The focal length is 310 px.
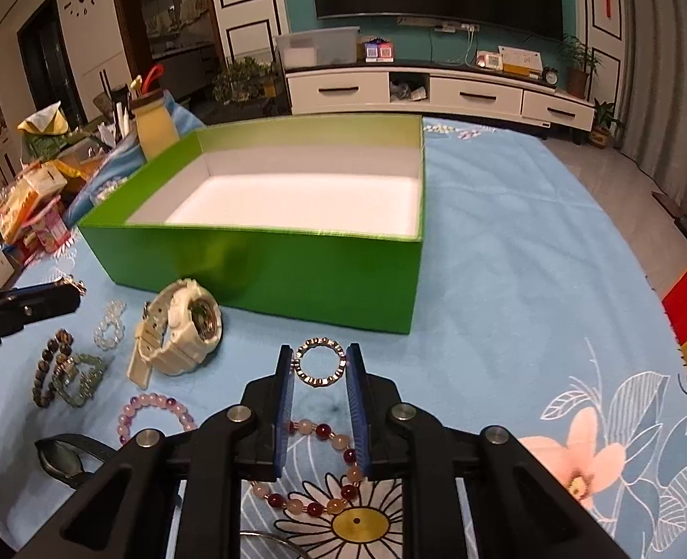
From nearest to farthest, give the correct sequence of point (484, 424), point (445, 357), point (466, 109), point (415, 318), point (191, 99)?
point (484, 424) < point (445, 357) < point (415, 318) < point (466, 109) < point (191, 99)

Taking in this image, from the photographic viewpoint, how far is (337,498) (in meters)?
0.123

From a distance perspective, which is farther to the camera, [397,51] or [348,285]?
[397,51]

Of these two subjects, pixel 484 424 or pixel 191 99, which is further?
pixel 191 99

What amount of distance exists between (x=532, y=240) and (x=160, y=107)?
1.794ft

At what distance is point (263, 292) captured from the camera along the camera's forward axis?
187 mm

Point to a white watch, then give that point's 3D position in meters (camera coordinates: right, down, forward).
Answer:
(182, 330), at (-0.092, 0.030, 0.159)

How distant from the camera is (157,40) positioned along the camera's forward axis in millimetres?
2380

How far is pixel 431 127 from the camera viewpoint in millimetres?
454

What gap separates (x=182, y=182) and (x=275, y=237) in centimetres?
25.2

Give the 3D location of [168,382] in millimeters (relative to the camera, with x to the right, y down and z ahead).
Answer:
(-113, 68, 170)

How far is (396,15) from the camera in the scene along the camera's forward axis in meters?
1.388

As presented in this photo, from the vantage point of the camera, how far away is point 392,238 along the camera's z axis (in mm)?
137

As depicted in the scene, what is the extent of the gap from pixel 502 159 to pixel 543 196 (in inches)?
3.88

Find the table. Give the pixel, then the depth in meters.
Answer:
[528,260], 0.224 meters

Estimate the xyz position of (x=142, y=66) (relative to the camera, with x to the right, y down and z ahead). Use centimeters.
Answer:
(-168.7, -183.9, 174.1)

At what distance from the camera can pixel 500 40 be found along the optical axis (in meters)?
1.382

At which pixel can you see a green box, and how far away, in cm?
(277, 275), 17.2 cm

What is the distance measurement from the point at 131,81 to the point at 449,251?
289.9 cm

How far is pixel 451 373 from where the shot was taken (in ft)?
0.545
